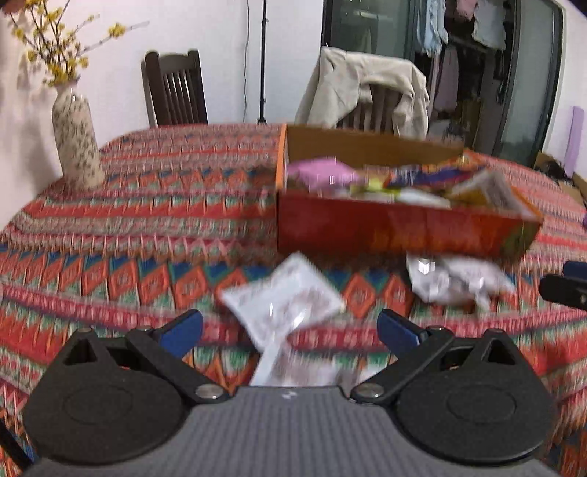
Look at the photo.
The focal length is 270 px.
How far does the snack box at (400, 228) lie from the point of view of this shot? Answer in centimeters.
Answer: 23.6 cm
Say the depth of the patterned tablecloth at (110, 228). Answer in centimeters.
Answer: 28.5 cm
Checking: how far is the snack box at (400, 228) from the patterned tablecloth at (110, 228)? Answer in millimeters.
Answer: 325 mm
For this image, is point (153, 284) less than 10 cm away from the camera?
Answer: no
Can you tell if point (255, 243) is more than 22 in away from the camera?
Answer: no
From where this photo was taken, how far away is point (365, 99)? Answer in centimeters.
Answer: 105.2 cm
